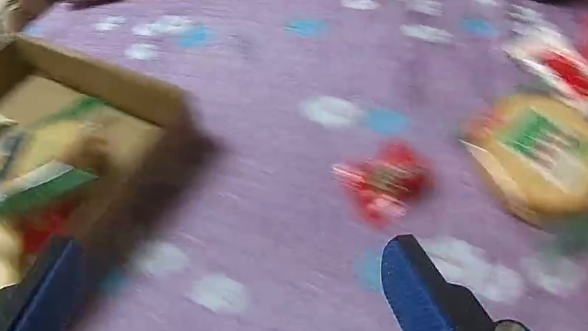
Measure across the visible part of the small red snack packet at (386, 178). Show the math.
Actual span ≈ 3.9 cm
Edge pixels: (354, 200), (421, 156)
Apparent span = √((421 - 354)² + (200 - 156)²) = 80 px
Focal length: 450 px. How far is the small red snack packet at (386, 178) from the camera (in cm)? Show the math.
Distance = focal length × actual span / apparent span = 450 × 3.9 / 80 = 21.9 cm
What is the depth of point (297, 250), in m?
0.198
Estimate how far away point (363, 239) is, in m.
0.194
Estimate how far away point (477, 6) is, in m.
0.295
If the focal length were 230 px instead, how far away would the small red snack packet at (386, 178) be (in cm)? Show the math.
Distance = focal length × actual span / apparent span = 230 × 3.9 / 80 = 11.2 cm
